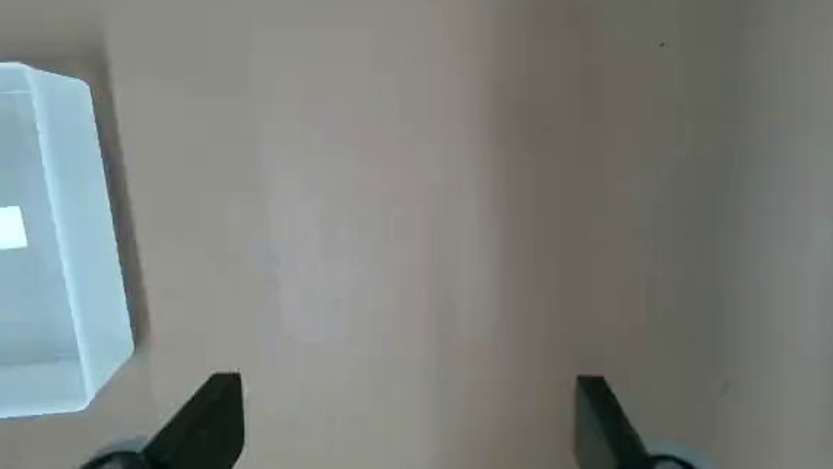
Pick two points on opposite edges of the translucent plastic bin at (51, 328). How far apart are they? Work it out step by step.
True span ≈ 31.3 cm
Edges: (52, 75), (52, 412)
Apparent span = 412 − 75 = 337 px
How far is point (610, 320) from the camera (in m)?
0.64
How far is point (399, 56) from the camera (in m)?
0.59
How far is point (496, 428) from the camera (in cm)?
65.2
